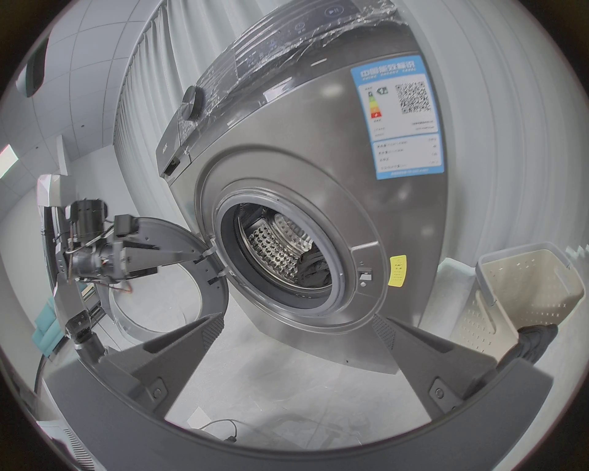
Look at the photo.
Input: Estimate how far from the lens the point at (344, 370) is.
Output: It's roughly 438 millimetres from the lens.
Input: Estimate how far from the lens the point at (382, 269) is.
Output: It's roughly 199 millimetres from the lens.
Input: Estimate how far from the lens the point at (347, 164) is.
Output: It's roughly 152 millimetres from the lens.
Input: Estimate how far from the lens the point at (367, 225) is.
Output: It's roughly 179 millimetres from the lens.
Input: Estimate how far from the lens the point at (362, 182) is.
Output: It's roughly 154 millimetres from the lens.
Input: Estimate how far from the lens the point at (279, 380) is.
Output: It's roughly 467 millimetres from the lens.
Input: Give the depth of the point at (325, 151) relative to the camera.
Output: The point at (325, 151) sits about 155 millimetres away.
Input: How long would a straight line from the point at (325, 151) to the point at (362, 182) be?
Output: Roughly 51 millimetres.
